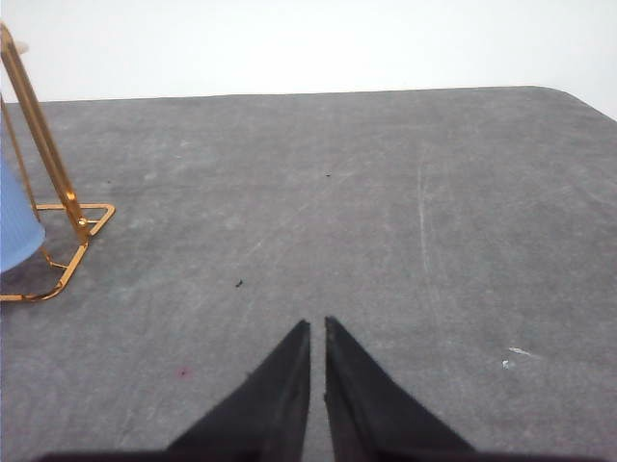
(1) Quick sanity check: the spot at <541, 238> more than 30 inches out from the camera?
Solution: No
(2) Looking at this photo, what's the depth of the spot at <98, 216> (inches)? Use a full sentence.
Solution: The spot at <98, 216> lies at roughly 15.4 inches from the camera.
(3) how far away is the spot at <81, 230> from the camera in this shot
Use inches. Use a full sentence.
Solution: The range from the camera to the spot at <81, 230> is 13.5 inches.
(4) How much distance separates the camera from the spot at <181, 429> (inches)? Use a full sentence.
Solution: The spot at <181, 429> sits 8.6 inches from the camera.
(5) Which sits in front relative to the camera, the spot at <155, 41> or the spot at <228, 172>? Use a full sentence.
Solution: Measured from the camera, the closer of the spot at <155, 41> and the spot at <228, 172> is the spot at <228, 172>.
